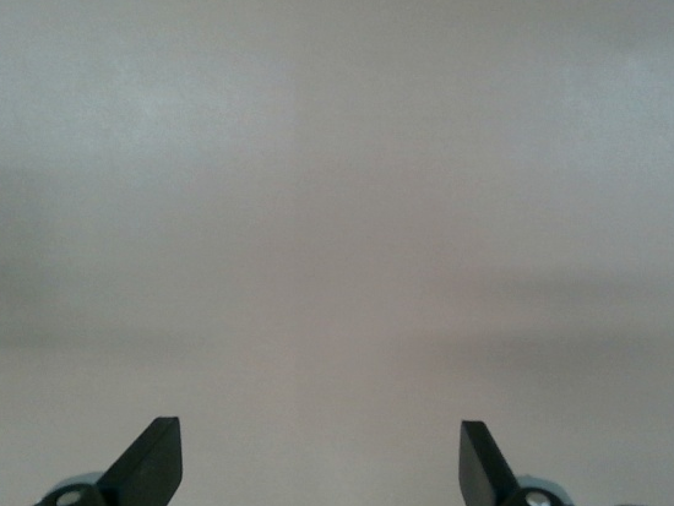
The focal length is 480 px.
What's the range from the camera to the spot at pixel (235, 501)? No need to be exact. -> I'd estimate 0.60 m.
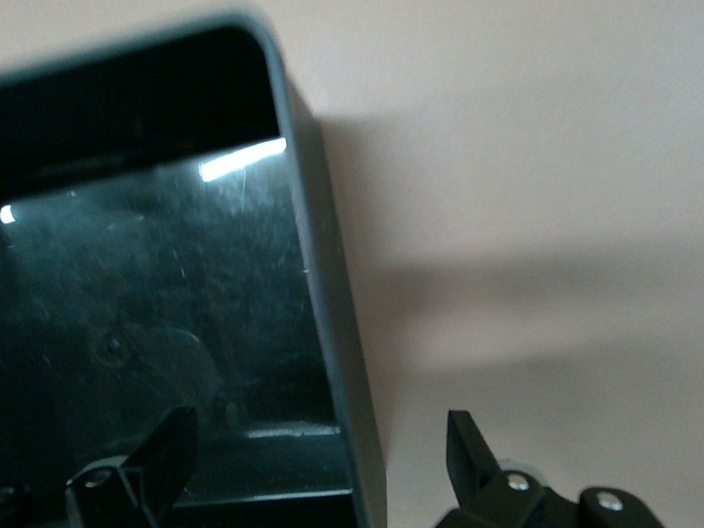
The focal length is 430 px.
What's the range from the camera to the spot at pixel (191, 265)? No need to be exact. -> I'd estimate 0.25 m.
